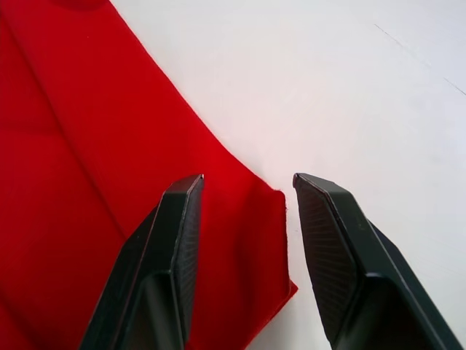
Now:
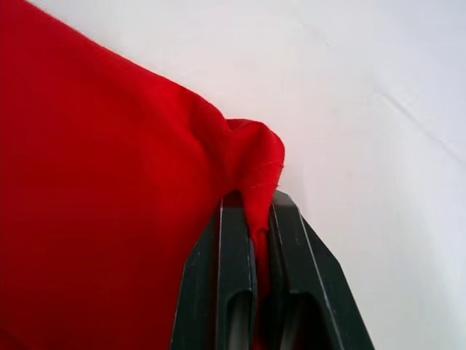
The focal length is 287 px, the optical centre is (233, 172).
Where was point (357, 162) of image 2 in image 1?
[451, 162]
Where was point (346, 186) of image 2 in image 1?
[441, 180]
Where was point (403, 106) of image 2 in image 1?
out of view
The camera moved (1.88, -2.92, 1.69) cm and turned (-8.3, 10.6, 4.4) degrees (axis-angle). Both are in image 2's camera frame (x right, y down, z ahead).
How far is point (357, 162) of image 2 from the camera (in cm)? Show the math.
Match in image 1: (451, 162)
Lens distortion: small
With the camera's turn undone = (451, 162) rotated by (8.3, -10.6, -4.4) degrees = (377, 110)
Disparity in y = 110 - 162 = -52 px
Pixels from centre = 110 - 172 = -62 px
Depth = (focal length · move down - pixels from centre · move ahead) / disparity = (287 · (-2.92) - (-62) · 1.69) / (-52) = (-838.04 - (-104.78)) / (-52) = -733.26 / (-52) = 14.1 cm
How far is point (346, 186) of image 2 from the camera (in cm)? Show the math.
Match in image 1: (441, 180)
Lens distortion: small
With the camera's turn undone = (441, 180) rotated by (8.3, -10.6, -4.4) degrees = (369, 127)
Disparity in y = 127 - 186 = -59 px
Pixels from centre = 127 - 172 = -45 px
Depth = (focal length · move down - pixels from centre · move ahead) / disparity = (287 · (-2.92) - (-45) · 1.69) / (-59) = (-838.04 - (-76.05)) / (-59) = -761.99 / (-59) = 12.9 cm
